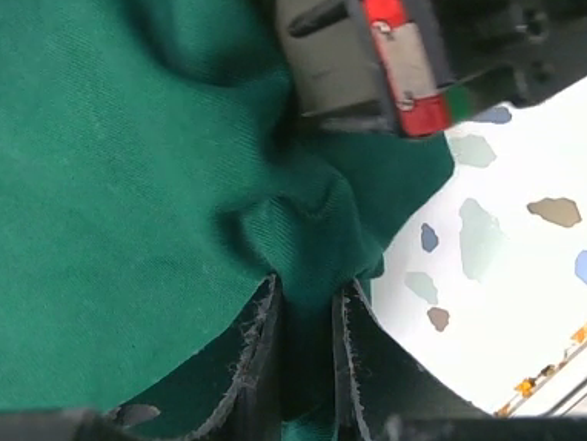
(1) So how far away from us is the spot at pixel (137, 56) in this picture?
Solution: 13.7 cm.
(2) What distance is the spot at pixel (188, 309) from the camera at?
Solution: 16.5 cm, roughly.
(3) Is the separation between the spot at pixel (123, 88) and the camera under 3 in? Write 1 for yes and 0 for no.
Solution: 0
